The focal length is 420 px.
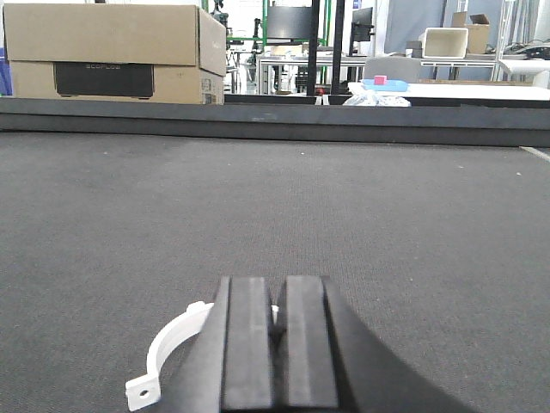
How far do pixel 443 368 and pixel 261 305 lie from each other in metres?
0.277

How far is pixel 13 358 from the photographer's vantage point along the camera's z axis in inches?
12.92

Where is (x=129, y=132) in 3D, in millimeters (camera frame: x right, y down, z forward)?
(-344, -146, 1038)

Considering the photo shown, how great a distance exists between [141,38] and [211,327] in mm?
1007

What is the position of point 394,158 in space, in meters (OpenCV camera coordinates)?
(0.247, -0.069, 0.854)

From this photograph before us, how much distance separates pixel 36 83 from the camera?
1.036 m

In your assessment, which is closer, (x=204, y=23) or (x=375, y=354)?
(x=375, y=354)

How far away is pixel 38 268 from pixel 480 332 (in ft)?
1.414

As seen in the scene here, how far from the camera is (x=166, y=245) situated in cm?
50.6

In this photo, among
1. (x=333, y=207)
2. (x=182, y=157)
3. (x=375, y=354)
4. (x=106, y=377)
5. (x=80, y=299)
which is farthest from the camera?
(x=182, y=157)

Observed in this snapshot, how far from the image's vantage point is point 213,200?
64.2 cm

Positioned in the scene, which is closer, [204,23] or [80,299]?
[80,299]

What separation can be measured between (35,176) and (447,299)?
0.669 metres

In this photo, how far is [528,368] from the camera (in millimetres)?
317

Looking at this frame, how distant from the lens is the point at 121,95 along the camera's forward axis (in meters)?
1.025

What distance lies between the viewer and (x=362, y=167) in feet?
2.628

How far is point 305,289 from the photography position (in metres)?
0.106

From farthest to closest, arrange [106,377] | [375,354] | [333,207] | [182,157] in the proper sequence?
[182,157], [333,207], [106,377], [375,354]

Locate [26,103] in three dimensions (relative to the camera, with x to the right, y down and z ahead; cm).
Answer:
(-57.9, -21.2, 102.0)

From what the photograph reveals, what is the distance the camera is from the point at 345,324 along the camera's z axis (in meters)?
0.093

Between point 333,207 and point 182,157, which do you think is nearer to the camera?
point 333,207

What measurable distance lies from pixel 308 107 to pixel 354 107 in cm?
10.4

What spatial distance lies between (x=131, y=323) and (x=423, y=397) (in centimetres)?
34.1
